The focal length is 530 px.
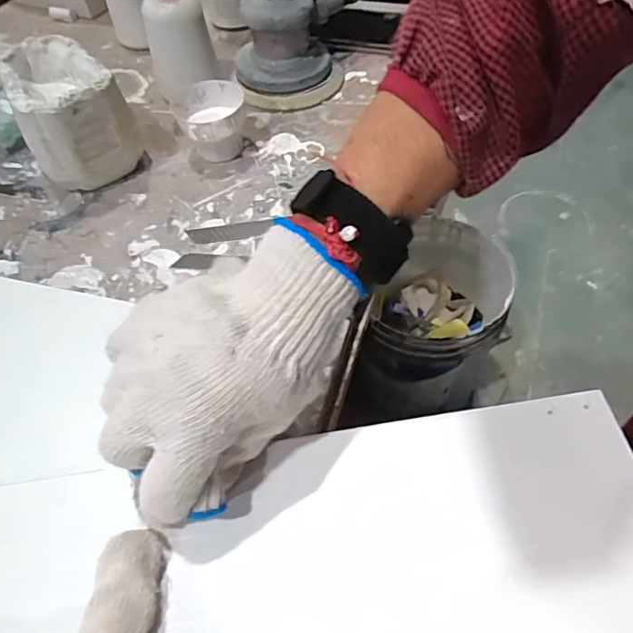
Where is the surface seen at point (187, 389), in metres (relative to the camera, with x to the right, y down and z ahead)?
(-0.051, 0.029, 0.212)

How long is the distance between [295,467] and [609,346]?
1.239 meters

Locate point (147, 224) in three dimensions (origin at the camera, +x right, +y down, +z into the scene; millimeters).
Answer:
(-140, -76, 442)

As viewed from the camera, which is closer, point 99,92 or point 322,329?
point 322,329

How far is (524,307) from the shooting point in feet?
4.327

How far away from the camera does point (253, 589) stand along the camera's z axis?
0.239 meters

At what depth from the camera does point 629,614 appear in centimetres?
21.7

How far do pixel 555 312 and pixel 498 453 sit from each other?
1177mm

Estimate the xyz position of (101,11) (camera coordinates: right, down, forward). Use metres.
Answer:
(-0.263, -0.374, 0.655)

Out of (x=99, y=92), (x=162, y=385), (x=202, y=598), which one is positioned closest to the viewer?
(x=162, y=385)

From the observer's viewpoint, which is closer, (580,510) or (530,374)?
(580,510)

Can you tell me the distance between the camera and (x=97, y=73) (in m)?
0.428

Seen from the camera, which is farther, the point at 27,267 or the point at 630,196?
the point at 630,196

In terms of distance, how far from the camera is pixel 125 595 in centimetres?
22.5

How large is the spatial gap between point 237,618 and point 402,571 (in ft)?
0.250

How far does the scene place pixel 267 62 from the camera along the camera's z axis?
0.515m

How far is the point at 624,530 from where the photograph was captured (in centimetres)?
23.9

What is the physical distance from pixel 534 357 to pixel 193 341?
3.883ft

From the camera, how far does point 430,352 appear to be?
2.888 ft

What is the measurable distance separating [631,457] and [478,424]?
0.076 metres

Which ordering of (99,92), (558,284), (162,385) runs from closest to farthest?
(162,385), (99,92), (558,284)

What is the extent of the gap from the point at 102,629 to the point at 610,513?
9.00 inches

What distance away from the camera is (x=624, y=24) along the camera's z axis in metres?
0.200
